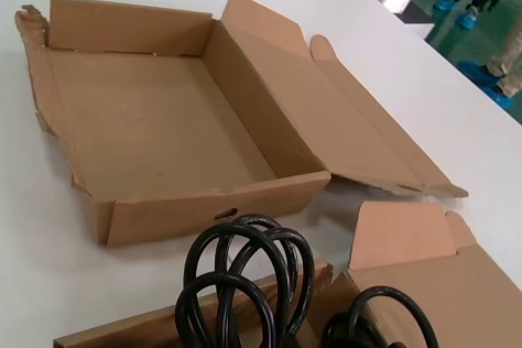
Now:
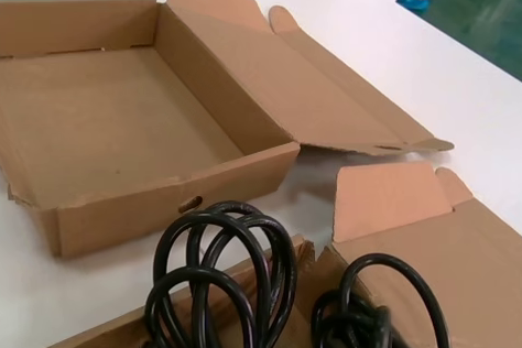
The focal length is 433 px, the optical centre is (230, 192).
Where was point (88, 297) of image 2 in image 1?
[126, 285]
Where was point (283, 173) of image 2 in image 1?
[310, 197]
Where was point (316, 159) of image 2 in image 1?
[340, 188]
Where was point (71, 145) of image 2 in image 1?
[120, 142]
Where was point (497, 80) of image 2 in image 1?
[515, 136]
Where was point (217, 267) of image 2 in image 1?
[243, 274]
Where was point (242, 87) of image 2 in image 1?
[283, 112]
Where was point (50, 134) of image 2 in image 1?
[102, 129]
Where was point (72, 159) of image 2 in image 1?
[120, 155]
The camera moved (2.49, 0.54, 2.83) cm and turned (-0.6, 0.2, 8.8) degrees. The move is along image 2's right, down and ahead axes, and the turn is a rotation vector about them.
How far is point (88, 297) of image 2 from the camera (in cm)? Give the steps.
In image 1: (126, 285)
Lens distortion: small
With the camera's turn undone = (126, 285) rotated by (0.6, -0.2, -8.8) degrees = (140, 295)
Shift in x = 140 - 88 = 52 px
Pixels from centre = 140 - 230 = -90 px
Depth = (focal length * move right - pixels from centre * move ahead) / shift = (433 * 2.49 - (-90) * 2.83) / 52 = (1078.17 - (-254.7)) / 52 = 1332.87 / 52 = 25.6 cm
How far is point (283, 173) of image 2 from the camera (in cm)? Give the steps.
In image 1: (310, 197)
Lens distortion: small
With the camera's turn undone = (310, 197) rotated by (0.6, -0.2, -8.8) degrees = (308, 180)
Shift in x = 308 - 283 = 25 px
Pixels from centre = 308 - 230 = 78 px
Depth = (focal length * move right - pixels from centre * move ahead) / shift = (433 * 2.49 - 78 * 2.83) / 25 = (1078.17 - 220.74) / 25 = 857.43 / 25 = 34.3 cm
